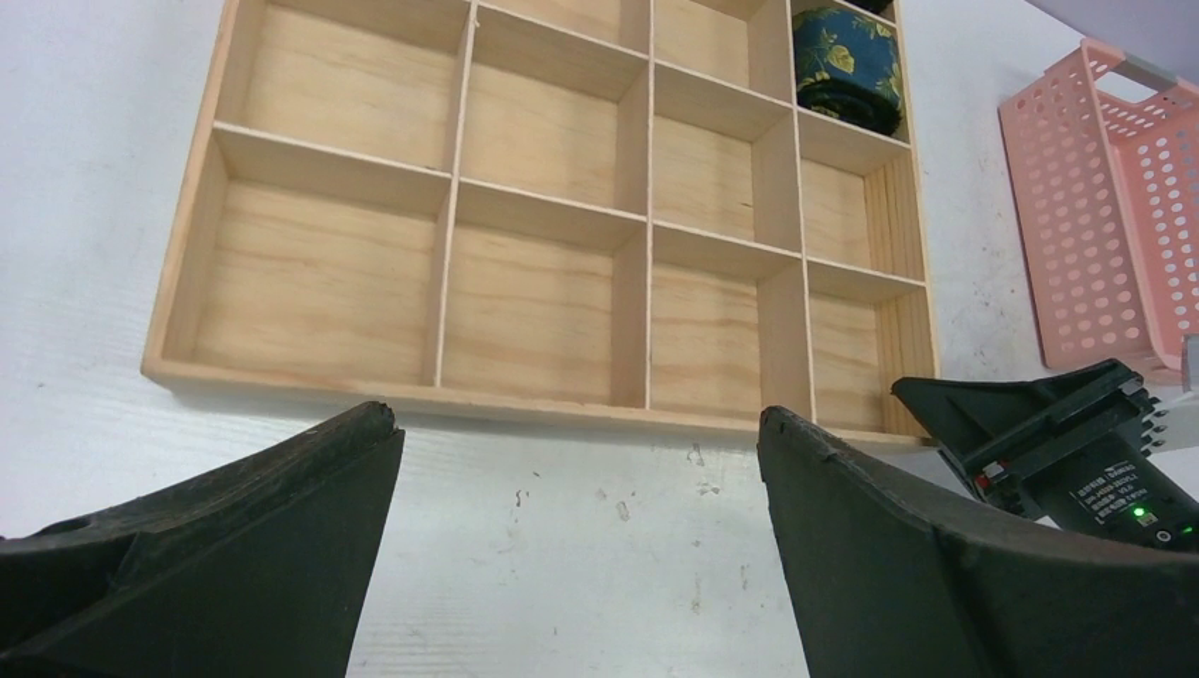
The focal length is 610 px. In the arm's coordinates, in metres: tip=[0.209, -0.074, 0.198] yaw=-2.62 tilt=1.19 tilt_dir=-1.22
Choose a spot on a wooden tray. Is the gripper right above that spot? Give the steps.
Wooden tray: at (501, 229)
Spot straight below the gripper: (445, 468)
Error right in the picture ≈ 0.021 m
Error up in the picture ≈ 0.138 m
Picture right, in the arm's axes = (cos(yaw), sin(yaw)) = (cos(-2.62), sin(-2.62)) = (-0.867, -0.498)
Picture up, in the arm's axes = (-sin(yaw), cos(yaw)) = (0.498, -0.867)
Move = error right × picture right + error up × picture up = 0.021 × (-0.867, -0.498) + 0.138 × (0.498, -0.867) = (0.051, -0.130) m
Target = tip + move = (0.209, -0.074) + (0.051, -0.130) = (0.260, -0.204) m
Distance to move = √(0.051² + (-0.130)²) = 0.140 m
Lined up (within 0.02 m)? 0.140 ≥ 0.02, so no
